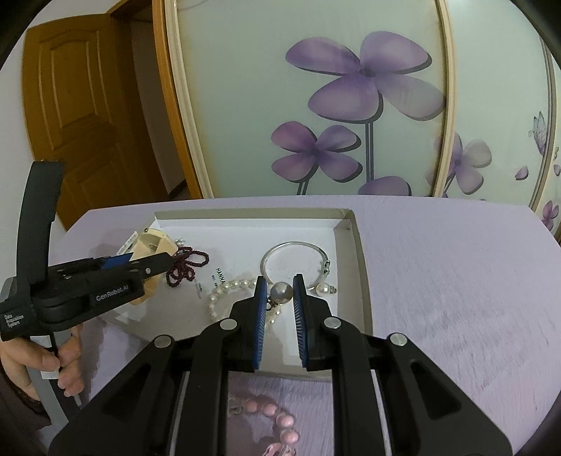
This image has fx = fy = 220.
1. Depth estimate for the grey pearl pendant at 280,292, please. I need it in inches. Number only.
4.7
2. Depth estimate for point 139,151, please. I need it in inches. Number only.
55.1
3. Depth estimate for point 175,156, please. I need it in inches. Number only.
81.0
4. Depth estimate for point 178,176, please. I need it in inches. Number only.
84.8
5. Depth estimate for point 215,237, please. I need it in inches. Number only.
10.8
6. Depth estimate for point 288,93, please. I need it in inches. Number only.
20.3
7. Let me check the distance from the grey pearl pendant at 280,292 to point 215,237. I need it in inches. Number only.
7.1
